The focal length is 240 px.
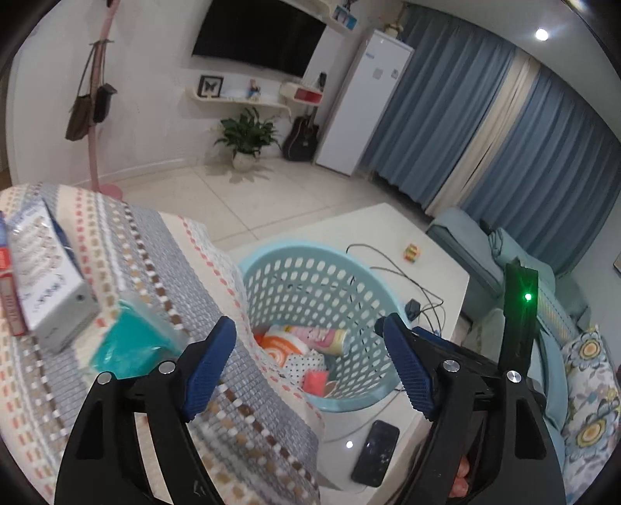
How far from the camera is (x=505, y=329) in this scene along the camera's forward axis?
118 millimetres

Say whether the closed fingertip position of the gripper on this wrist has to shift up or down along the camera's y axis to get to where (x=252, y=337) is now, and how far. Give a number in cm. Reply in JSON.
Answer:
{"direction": "down", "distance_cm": 3.5}

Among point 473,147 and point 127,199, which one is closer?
point 127,199

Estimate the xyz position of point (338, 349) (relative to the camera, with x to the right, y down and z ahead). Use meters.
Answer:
(0.049, 0.161, 0.396)

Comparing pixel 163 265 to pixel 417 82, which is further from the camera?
pixel 417 82

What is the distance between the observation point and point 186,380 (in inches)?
2.50

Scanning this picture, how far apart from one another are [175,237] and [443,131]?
8.651 ft

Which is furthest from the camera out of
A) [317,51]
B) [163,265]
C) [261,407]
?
[317,51]

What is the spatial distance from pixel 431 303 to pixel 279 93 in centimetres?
202.8

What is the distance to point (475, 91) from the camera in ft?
5.050

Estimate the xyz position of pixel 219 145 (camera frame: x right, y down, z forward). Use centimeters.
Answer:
(-75.8, -93.0, 174.0)

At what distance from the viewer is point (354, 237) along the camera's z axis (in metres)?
0.961

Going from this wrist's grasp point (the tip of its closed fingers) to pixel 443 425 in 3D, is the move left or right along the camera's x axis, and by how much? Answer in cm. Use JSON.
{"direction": "right", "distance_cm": 3.5}

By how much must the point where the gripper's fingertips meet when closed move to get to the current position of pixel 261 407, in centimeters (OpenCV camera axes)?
(-3.1, 6.0, -0.4)

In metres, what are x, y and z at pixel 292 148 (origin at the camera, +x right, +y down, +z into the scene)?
(-0.182, -1.109, 2.271)

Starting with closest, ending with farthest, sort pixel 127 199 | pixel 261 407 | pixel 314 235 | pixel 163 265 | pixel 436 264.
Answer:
pixel 261 407
pixel 163 265
pixel 314 235
pixel 436 264
pixel 127 199

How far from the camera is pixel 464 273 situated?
1.112m

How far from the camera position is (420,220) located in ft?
7.838

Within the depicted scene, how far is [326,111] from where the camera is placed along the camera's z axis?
2.284m

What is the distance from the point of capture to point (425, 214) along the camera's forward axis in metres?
2.544

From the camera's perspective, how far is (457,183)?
6.708 feet

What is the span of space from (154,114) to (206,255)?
1633 millimetres

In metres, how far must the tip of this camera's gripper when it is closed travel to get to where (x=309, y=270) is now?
0.288

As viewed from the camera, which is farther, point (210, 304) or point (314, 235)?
point (314, 235)

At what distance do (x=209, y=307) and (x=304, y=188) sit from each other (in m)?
1.953

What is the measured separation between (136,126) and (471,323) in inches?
107.84

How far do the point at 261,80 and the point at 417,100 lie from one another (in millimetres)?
1674
